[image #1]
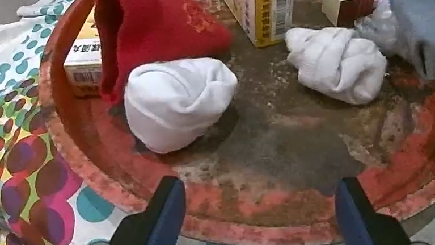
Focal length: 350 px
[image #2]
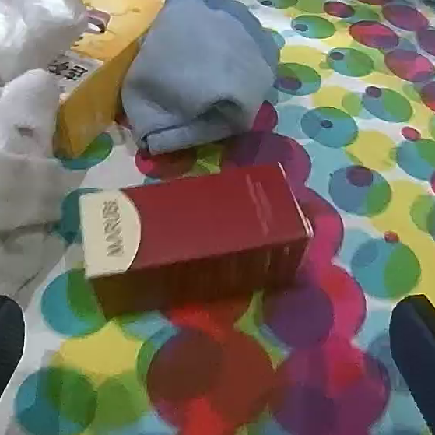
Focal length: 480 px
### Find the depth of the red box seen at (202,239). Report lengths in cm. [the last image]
12.7 cm

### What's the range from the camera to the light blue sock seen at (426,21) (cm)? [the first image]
19.3 cm

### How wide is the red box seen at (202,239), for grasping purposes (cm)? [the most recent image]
3.8 cm

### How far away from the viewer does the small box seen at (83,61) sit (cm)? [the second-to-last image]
21.0 cm

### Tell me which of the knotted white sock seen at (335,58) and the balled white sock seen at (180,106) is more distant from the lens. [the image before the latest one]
the knotted white sock

